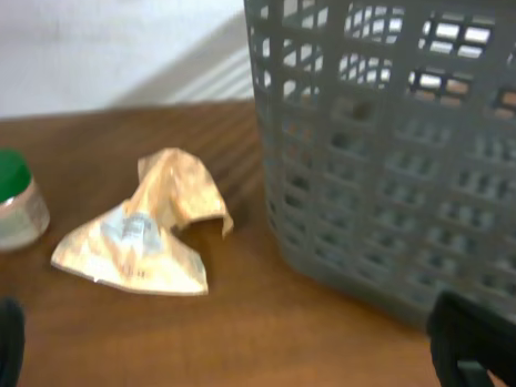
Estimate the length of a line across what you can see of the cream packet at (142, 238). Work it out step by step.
Physical size ≈ 14.1 cm
Opposite edges: (123, 289), (179, 148)
Apparent size = √((179 - 123)² + (289 - 148)²) = 152 px
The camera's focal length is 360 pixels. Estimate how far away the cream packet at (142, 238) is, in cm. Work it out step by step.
Distance = focal length · physical size / apparent size = 360 · 14.1 / 152 = 33.4 cm
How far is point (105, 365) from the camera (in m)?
0.275
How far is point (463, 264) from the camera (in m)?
0.227
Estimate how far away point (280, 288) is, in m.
0.331
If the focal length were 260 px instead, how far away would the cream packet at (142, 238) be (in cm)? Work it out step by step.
Distance = focal length · physical size / apparent size = 260 · 14.1 / 152 = 24.1 cm
